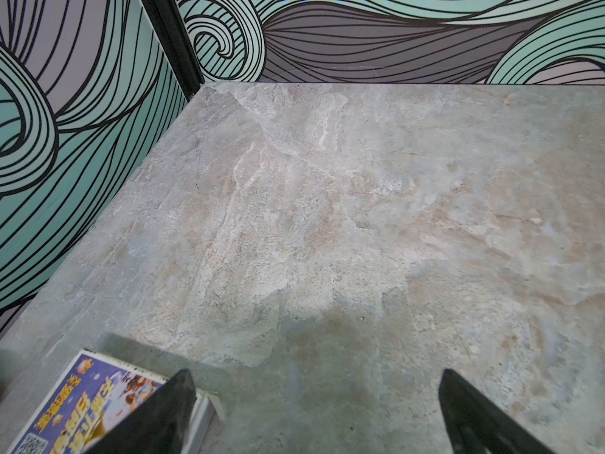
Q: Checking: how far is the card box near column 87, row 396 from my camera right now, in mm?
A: About 145 mm
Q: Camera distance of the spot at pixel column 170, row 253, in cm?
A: About 22 cm
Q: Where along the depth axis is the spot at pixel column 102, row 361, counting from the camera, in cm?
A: About 16 cm
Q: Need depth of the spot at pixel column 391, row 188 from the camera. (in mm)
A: About 236 mm
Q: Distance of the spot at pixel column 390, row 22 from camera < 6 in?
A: Nope
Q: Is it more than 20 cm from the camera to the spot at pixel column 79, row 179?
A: Yep
